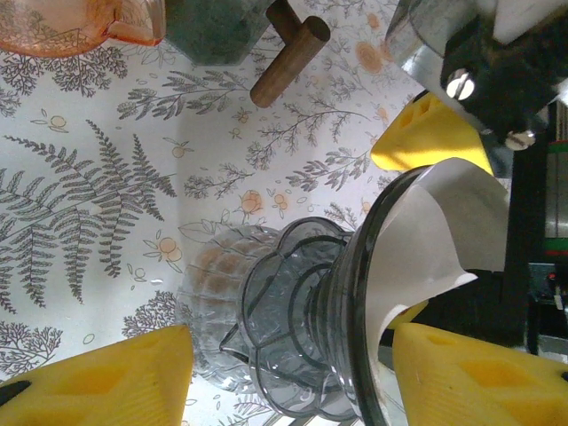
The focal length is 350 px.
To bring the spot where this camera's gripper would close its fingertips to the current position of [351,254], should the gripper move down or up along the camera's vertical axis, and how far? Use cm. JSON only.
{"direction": "up", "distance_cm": 2.3}

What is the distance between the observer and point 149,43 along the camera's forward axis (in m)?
0.208

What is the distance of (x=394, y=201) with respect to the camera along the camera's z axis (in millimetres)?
98

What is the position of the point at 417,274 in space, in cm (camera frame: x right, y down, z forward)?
(3.7, 1.8, 9.9)

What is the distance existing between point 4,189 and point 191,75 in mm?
144

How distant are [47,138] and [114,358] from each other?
186 millimetres

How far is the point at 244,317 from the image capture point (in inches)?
6.01

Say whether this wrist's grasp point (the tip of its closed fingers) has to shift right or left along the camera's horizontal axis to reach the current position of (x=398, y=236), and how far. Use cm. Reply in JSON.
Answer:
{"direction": "right", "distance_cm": 3.0}

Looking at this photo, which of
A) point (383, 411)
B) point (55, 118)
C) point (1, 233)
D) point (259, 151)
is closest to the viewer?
point (383, 411)

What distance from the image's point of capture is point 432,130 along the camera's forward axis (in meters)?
0.171

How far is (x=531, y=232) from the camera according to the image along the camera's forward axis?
0.313ft

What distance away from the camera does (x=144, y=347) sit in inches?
3.04

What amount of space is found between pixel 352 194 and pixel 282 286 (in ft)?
0.625

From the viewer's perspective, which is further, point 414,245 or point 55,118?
point 55,118

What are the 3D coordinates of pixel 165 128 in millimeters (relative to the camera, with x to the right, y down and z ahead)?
(-86, -61, 245)

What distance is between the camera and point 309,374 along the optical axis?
16.0cm

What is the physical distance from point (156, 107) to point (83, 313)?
14.3cm

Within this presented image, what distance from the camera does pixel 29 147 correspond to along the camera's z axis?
0.651 ft

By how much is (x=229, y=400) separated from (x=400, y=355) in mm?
184

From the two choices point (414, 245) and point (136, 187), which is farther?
point (136, 187)

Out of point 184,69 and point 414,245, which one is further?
point 184,69

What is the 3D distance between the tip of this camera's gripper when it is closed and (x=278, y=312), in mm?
67

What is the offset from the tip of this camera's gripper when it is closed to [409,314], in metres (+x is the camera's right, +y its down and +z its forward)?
(0.035, -0.004, 0.011)

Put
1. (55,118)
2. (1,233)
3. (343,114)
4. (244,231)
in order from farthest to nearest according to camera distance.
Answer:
1. (343,114)
2. (244,231)
3. (55,118)
4. (1,233)

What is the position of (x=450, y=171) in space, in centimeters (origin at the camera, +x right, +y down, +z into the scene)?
(5.1, -1.3, 10.8)

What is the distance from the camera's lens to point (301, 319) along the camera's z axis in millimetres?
162

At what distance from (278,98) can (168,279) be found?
7.06 inches
